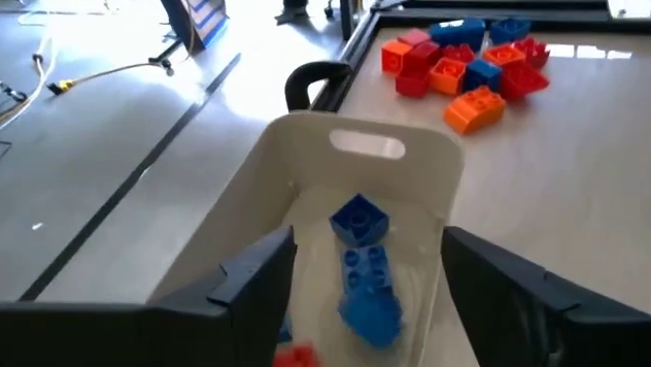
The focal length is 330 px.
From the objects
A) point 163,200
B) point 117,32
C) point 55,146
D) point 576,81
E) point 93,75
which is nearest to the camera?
point 576,81

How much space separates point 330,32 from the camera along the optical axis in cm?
238.7

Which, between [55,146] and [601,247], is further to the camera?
[55,146]

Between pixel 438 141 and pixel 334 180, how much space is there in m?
0.10

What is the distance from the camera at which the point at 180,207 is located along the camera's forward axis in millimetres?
1451

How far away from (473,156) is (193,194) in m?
1.40

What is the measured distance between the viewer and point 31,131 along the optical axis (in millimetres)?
2062

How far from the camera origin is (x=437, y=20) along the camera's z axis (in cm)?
45.8

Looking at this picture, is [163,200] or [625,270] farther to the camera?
[163,200]

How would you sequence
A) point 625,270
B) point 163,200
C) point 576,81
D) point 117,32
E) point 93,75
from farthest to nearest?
point 117,32
point 93,75
point 163,200
point 576,81
point 625,270

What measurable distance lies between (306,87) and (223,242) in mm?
228

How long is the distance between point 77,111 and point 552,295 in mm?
2688

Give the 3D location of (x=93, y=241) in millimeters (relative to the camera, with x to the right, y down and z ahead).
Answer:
(-975, 245, 1396)

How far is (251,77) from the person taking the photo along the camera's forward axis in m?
2.12

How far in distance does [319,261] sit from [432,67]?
10.10 inches

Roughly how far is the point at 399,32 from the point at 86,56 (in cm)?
310.0

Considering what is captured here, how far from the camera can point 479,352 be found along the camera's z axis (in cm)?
8.3

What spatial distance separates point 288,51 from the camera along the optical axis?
228.8cm

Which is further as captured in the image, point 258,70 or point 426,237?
point 258,70

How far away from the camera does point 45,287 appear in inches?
50.65

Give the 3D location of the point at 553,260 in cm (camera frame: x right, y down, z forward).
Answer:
(16.3, 5.5, 23.3)

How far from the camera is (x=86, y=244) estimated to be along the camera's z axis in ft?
4.58

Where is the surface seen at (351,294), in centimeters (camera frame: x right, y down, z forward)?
(1.7, 7.1, 21.2)
